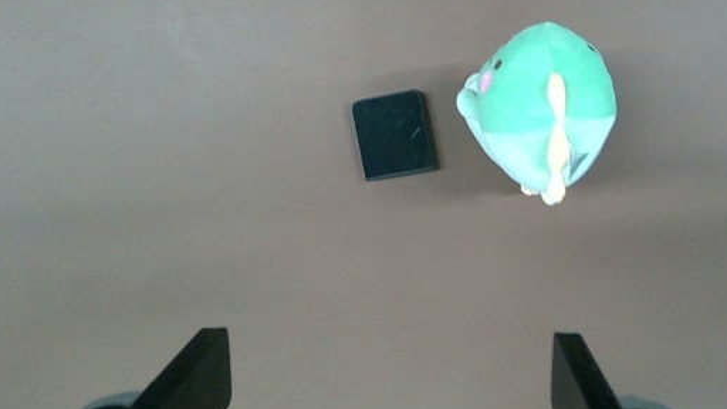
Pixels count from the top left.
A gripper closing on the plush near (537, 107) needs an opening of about 109 mm.
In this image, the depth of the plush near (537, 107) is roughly 382 mm.
